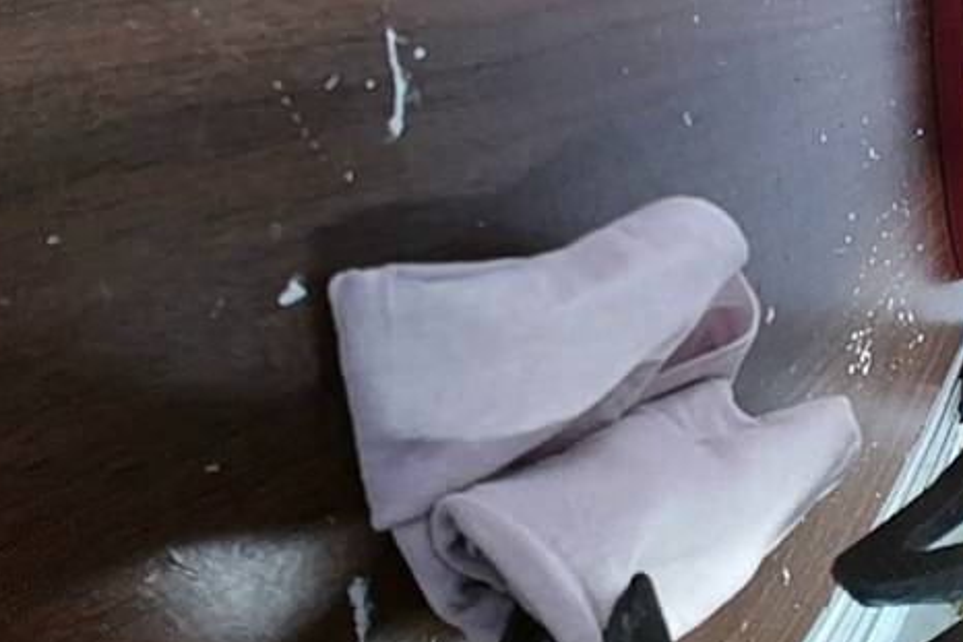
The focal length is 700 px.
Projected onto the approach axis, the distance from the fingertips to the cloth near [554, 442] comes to 1.9cm.
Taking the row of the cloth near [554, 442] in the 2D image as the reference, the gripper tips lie below it.
